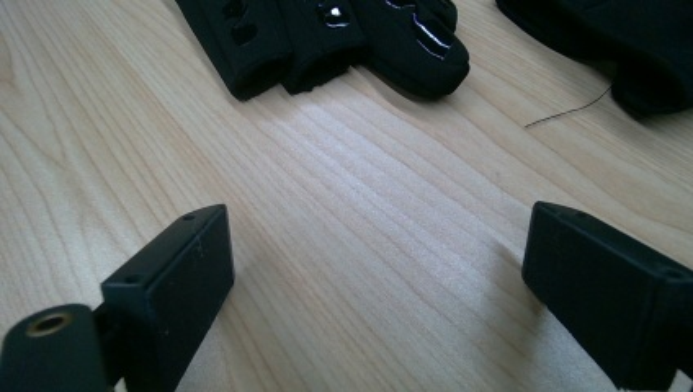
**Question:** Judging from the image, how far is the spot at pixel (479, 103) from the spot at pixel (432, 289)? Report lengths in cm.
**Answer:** 7.4 cm

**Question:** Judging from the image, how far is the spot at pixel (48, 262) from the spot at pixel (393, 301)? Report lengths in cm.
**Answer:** 10.0 cm

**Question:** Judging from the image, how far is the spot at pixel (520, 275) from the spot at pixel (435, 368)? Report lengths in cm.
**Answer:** 3.6 cm

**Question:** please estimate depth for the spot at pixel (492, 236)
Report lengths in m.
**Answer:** 0.107 m

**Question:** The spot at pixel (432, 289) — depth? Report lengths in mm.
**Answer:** 99 mm

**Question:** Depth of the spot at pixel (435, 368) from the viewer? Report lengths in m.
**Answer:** 0.090 m

